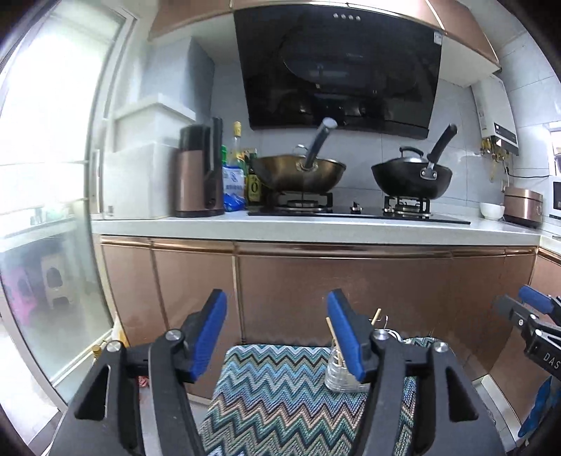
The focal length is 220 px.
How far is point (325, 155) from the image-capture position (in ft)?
3.174

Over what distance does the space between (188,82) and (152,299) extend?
880mm

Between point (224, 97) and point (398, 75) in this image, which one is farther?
point (224, 97)

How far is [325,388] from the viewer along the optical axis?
0.379 m

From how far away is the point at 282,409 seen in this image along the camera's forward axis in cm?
32.7

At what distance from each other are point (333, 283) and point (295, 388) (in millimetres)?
260

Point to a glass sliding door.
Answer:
[46,210]

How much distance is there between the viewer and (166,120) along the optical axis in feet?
1.705

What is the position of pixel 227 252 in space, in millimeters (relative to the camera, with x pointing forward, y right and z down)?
(505, -121, 38)

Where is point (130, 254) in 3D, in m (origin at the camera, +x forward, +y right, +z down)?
(0.552, -0.456, 0.056)

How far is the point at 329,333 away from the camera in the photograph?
1.712 feet

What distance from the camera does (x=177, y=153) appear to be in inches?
21.46

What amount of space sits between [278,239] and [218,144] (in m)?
0.278

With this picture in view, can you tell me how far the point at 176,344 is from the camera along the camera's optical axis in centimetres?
7.0

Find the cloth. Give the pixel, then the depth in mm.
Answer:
[281, 403], 343 mm

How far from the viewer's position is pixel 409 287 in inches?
18.39

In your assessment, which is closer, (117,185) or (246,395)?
(246,395)

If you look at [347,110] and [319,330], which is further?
[347,110]

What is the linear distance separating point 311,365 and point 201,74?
126.1cm
